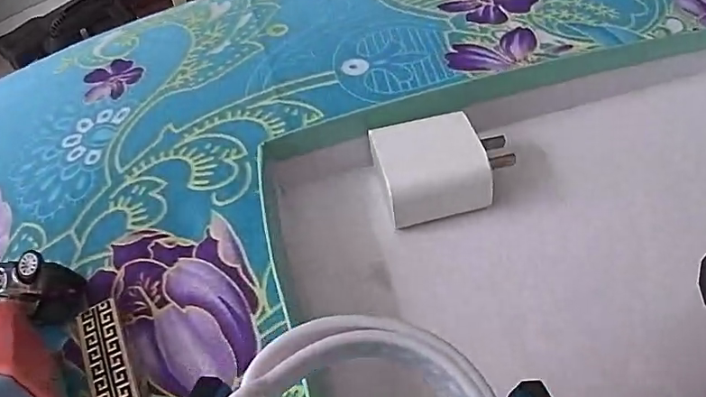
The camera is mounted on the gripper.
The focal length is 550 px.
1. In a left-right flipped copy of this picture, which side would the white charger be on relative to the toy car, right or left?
left
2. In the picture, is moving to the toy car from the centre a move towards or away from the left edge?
towards
